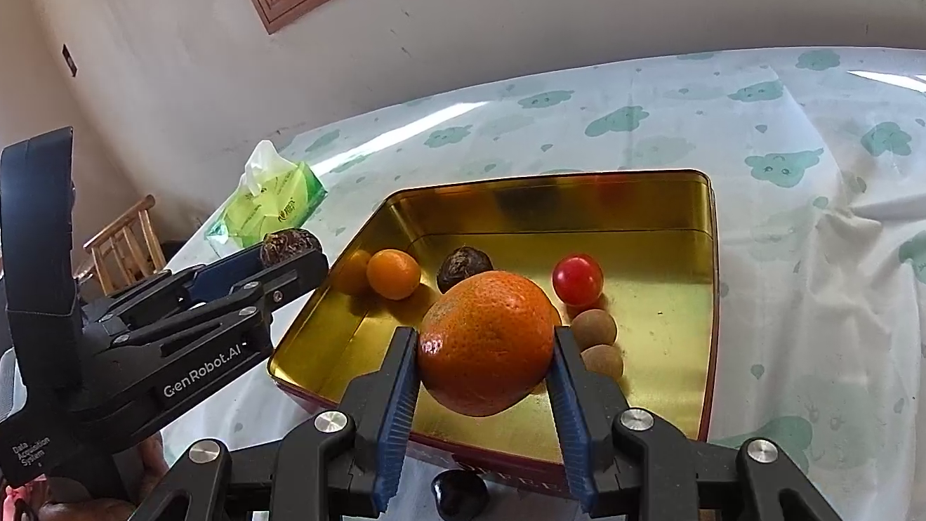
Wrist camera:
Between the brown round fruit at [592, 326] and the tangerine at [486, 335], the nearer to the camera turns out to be the tangerine.
